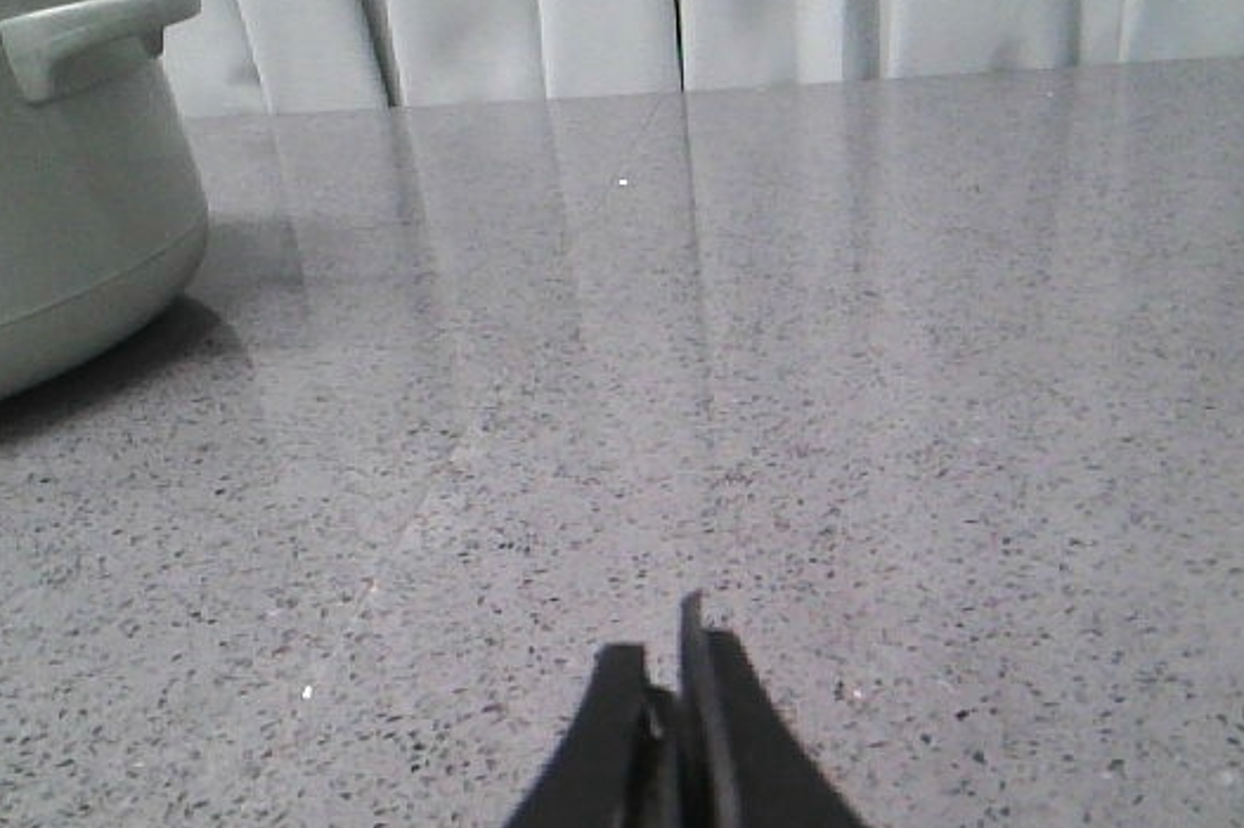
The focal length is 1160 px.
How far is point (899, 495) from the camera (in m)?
0.300
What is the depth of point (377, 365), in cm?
40.5
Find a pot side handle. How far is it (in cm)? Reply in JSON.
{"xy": [67, 48], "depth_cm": 35.0}
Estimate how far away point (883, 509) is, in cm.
29.5
